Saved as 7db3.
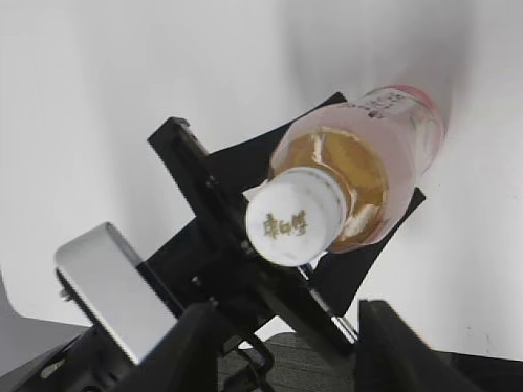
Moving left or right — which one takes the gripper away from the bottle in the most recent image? Left.
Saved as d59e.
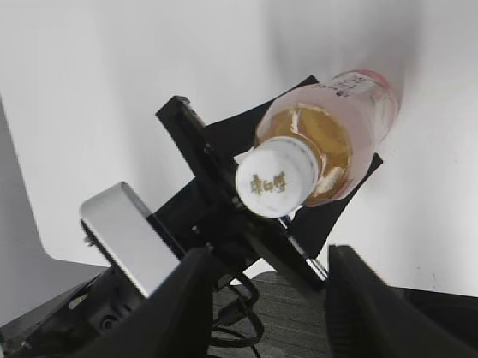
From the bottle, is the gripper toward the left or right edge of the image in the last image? Left.
